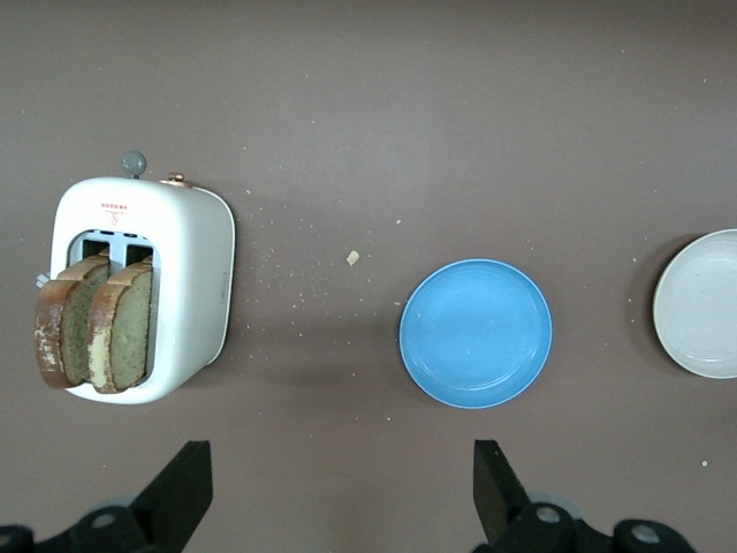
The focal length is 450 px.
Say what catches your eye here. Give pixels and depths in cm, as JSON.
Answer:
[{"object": "bread slices", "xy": [92, 328], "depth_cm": 35.3}]

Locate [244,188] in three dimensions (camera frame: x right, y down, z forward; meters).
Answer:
(-0.163, -0.119, 0.570)

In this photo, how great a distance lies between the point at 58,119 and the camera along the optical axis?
556mm

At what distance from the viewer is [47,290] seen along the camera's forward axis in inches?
14.14

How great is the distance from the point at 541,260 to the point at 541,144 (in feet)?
0.491

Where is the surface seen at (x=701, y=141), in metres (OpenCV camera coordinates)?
(0.426, -0.181, 0.572)

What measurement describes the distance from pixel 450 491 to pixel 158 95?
65.4cm

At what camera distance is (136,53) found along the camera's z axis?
54.8 cm

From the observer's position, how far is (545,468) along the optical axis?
623 mm

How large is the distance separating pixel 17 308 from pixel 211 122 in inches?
14.03

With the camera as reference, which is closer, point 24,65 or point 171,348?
point 171,348

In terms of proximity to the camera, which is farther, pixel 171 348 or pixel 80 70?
pixel 80 70

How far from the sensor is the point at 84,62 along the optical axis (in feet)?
1.799

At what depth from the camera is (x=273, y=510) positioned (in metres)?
0.625

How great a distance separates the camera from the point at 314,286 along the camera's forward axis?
1.927 feet

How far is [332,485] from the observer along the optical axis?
2.041 feet

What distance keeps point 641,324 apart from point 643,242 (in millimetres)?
111

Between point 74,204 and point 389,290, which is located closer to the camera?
point 74,204
